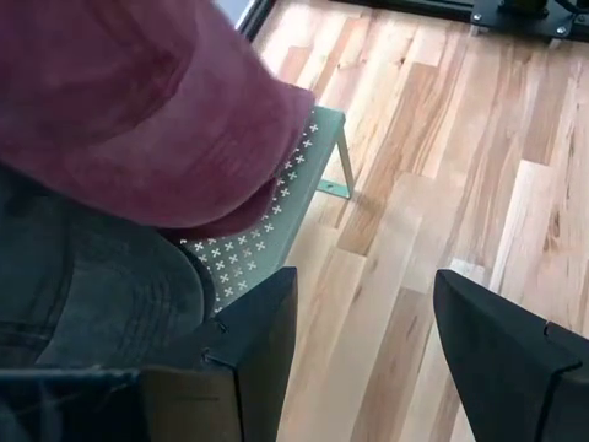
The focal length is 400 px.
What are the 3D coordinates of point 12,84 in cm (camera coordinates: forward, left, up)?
(17.4, 11.6, 5.7)

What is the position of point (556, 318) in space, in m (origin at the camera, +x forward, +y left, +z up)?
(0.376, -0.265, -0.099)

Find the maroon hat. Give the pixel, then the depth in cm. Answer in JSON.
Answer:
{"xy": [96, 100], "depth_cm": 19.1}

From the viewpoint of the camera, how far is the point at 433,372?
381 millimetres

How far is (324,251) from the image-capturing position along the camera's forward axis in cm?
45.6

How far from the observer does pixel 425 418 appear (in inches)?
14.46

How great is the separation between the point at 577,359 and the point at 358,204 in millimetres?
418

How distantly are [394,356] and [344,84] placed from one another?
0.363m

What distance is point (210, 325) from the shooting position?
7.3 centimetres

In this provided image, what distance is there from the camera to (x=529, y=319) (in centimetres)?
7.0

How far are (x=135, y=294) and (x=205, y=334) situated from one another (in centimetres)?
19.1

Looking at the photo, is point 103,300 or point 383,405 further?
point 383,405

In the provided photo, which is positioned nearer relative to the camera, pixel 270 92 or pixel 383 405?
pixel 270 92

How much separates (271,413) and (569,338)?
0.057 m

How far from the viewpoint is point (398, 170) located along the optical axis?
1.569ft

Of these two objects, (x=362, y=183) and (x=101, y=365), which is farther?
(x=362, y=183)

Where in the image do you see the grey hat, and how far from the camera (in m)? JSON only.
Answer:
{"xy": [46, 283], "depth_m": 0.221}

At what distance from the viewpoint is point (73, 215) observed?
24.4 centimetres

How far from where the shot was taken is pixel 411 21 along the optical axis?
1.870 feet
